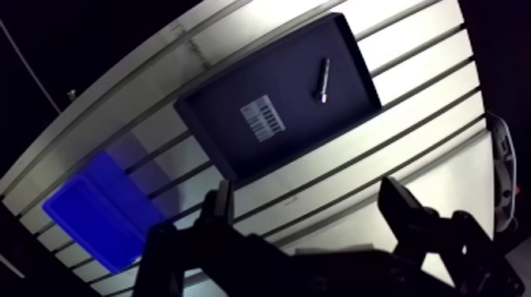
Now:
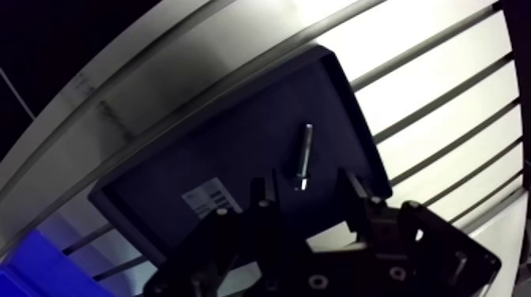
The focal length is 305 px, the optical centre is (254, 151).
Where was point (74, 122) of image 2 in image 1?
[163, 56]
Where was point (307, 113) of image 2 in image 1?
[325, 52]
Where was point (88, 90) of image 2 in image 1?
[180, 32]
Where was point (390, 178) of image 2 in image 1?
[381, 105]
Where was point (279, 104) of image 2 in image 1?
[309, 46]
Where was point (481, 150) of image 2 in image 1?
[447, 91]
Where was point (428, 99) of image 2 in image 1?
[404, 50]
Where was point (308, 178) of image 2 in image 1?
[327, 94]
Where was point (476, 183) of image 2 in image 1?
[446, 118]
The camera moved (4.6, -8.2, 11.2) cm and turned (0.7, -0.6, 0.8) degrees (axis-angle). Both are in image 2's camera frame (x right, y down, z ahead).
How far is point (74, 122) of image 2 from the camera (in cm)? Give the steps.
Same point in image 1: (163, 56)
Lens distortion: too large to triangulate
Estimated depth ≈ 22.1 cm
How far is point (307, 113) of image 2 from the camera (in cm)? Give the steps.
Same point in image 1: (325, 52)
Lens distortion: too large to triangulate
Estimated depth ≈ 21.3 cm
